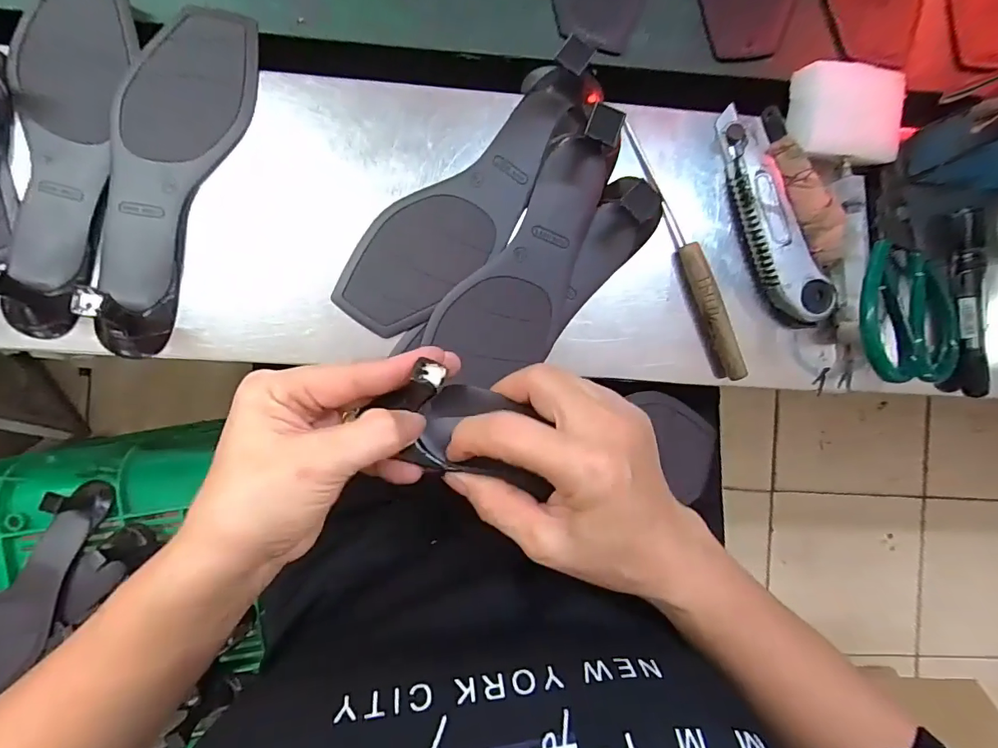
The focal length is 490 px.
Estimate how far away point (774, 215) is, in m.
0.343
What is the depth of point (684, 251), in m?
0.340
